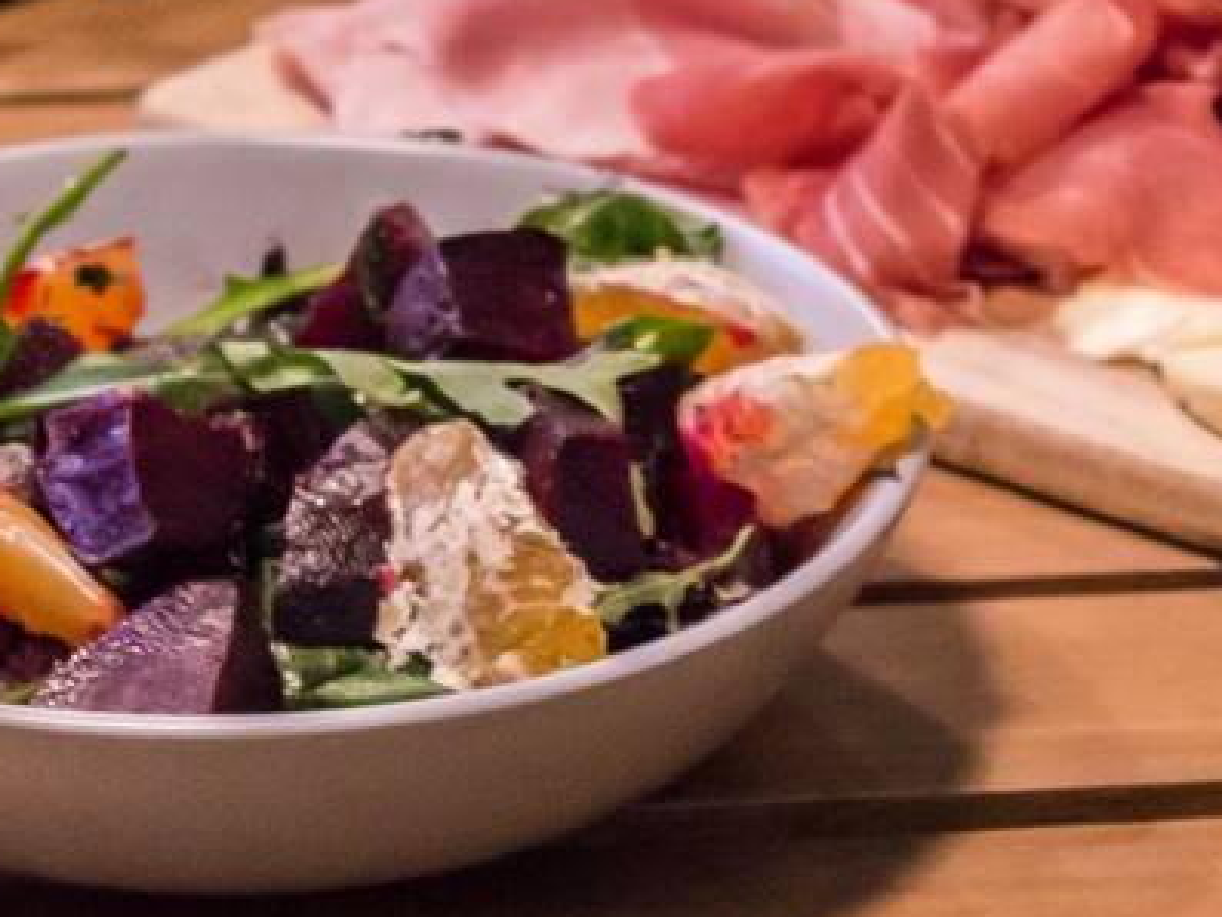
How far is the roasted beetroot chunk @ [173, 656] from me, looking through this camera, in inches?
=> The roasted beetroot chunk @ [173, 656] sits about 33in away.
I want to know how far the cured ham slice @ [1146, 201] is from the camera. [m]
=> I'd estimate 1.13m.
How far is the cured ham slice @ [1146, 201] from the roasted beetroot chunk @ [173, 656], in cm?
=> I'd say 34cm.
